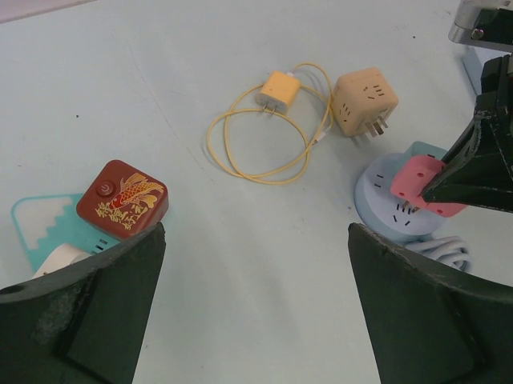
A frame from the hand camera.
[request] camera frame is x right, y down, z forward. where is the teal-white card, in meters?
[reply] (-0.237, 0.033, 0.330)
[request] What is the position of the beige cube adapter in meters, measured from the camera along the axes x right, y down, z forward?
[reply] (0.120, -0.102, 0.354)
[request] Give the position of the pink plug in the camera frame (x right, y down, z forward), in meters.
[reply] (0.149, -0.007, 0.291)
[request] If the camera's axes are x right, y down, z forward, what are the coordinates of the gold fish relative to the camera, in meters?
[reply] (-0.111, 0.006, 0.254)
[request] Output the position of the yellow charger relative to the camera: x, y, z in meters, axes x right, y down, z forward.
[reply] (0.026, -0.131, 0.392)
